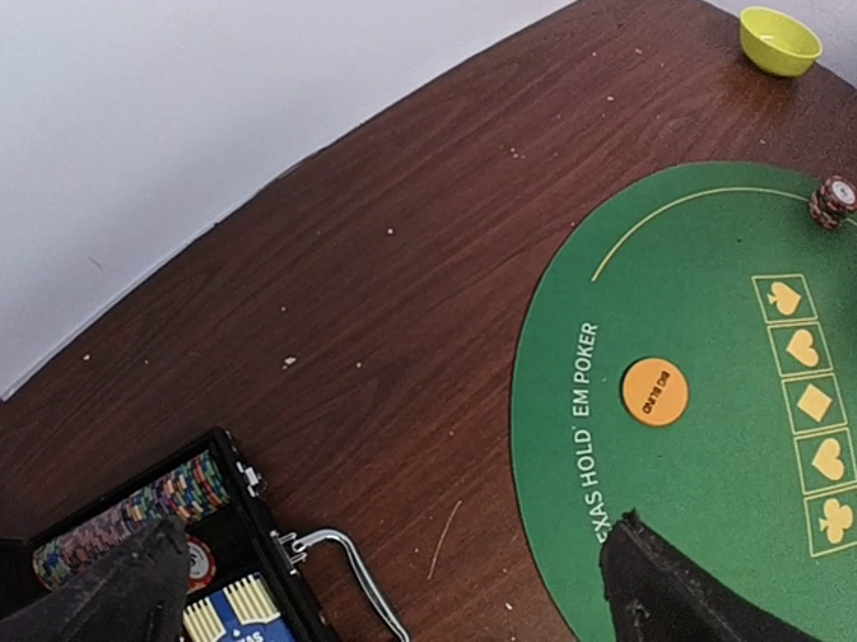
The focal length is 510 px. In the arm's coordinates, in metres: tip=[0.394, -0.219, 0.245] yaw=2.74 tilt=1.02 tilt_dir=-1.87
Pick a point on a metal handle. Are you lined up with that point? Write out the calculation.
Metal handle: at (326, 535)
Where the gripper would land if lowered straight down: (462, 573)
Gap right in the picture ≈ -0.084 m
Gap up in the picture ≈ 0.026 m
Picture right, in the arm's axes = (cos(yaw), sin(yaw)) = (cos(2.74), sin(2.74)) = (-0.920, 0.391)
Picture up, in the arm's axes = (-sin(yaw), cos(yaw)) = (-0.391, -0.920)
Move = gap right × picture right + gap up × picture up = -0.084 × (-0.920, 0.391) + 0.026 × (-0.391, -0.920) = (0.067, -0.057) m
Goal = tip + move = (0.394, -0.219) + (0.067, -0.057) = (0.461, -0.276) m
Length of the move = √(0.067² + (-0.057)²) = 0.088 m
Lined up (within 0.02 m)? 0.088 ≥ 0.02, so no
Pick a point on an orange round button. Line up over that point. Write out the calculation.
Orange round button: at (656, 385)
Where the gripper would land if lowered straight down: (462, 573)
Gap right in the picture ≈ 0.143 m
Gap up in the picture ≈ 0.113 m
Picture right, in the arm's axes = (cos(yaw), sin(yaw)) = (cos(2.74), sin(2.74)) = (-0.920, 0.391)
Picture up, in the arm's axes = (-sin(yaw), cos(yaw)) = (-0.391, -0.920)
Move = gap right × picture right + gap up × picture up = 0.143 × (-0.920, 0.391) + 0.113 × (-0.391, -0.920) = (-0.176, -0.048) m
Goal = tip + move = (0.394, -0.219) + (-0.176, -0.048) = (0.218, -0.267) m
Length of the move = √((-0.176)² + (-0.048)²) = 0.182 m
Lined up before moving (within 0.02 m)? 0.182 ≥ 0.02, so no
